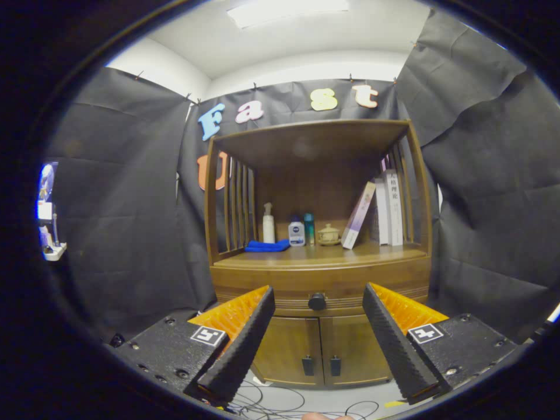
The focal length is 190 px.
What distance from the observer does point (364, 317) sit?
1.111ft

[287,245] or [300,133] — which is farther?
[287,245]

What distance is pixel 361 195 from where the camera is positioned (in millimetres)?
607

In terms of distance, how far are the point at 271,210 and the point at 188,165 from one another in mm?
868

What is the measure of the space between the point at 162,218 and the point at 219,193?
445 mm

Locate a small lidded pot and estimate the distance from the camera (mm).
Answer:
(329, 234), 649 mm

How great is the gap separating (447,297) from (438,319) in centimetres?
108.2

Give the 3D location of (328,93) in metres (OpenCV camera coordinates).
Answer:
(0.330, -1.102, 1.203)

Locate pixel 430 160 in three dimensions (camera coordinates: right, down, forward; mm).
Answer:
(885, -365, 826)

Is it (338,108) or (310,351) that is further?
(338,108)

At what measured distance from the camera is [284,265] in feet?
1.428

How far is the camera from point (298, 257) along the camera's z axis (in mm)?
505

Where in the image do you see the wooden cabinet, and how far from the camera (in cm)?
(319, 280), 38.1 cm

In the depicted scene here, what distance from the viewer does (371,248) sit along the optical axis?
1.638 feet

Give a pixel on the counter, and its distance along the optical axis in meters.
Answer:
(372,252), 0.459 meters

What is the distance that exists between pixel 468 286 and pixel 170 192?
1869 mm

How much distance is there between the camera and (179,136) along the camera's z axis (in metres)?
1.214

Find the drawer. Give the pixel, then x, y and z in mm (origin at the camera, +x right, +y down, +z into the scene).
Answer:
(290, 291), at (17, 215, 394)

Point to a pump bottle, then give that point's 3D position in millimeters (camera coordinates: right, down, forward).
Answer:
(269, 224), at (-44, 67, 745)

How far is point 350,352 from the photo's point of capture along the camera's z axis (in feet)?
1.095

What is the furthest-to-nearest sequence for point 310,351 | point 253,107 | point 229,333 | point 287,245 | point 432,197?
point 253,107 → point 432,197 → point 287,245 → point 310,351 → point 229,333

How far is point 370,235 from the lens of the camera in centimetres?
66.2
